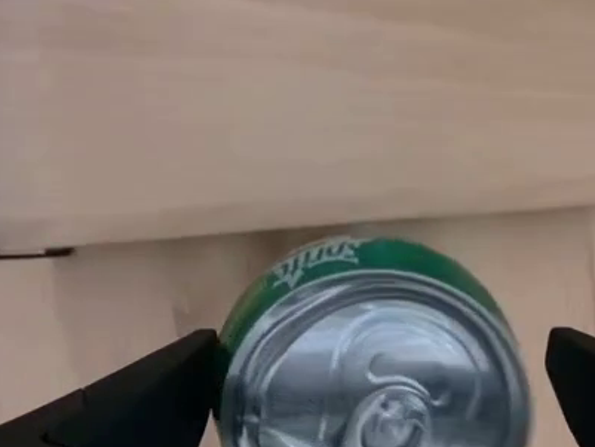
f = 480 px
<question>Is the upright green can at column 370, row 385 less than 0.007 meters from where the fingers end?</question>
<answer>No</answer>
